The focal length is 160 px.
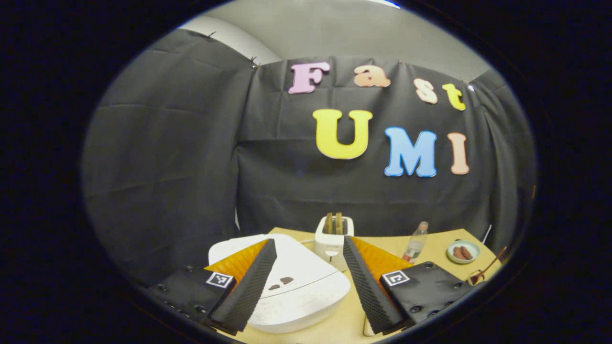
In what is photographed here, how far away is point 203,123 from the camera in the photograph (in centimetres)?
69.8

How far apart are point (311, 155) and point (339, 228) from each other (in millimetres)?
477

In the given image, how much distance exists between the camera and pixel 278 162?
892mm

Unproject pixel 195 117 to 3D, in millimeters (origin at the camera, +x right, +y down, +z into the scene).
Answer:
(-629, -361, 633)

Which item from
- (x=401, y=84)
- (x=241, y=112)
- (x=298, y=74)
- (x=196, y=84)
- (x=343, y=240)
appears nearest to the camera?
(x=343, y=240)

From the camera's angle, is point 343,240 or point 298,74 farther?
point 298,74

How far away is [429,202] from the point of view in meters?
0.654

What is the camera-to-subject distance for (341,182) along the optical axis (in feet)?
2.639

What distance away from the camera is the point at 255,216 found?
962 millimetres

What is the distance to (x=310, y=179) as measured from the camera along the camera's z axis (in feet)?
2.778

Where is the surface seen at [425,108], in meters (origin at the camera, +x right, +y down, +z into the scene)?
(0.716, -0.446, 0.630)

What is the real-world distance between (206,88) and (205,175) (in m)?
0.617

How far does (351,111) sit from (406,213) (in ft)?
2.379

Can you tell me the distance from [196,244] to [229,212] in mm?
374

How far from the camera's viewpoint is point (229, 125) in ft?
2.953

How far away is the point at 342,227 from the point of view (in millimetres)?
543

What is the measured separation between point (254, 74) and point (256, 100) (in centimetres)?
32.0

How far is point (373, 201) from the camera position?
761 millimetres

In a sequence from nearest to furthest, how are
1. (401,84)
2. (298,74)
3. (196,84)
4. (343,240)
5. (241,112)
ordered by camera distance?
1. (343,240)
2. (196,84)
3. (401,84)
4. (298,74)
5. (241,112)

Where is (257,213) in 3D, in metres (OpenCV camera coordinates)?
(-0.329, 0.305, 0.955)

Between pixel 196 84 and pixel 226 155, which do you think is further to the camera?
pixel 226 155

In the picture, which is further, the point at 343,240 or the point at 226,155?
the point at 226,155

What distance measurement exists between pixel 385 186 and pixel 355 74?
0.800 m
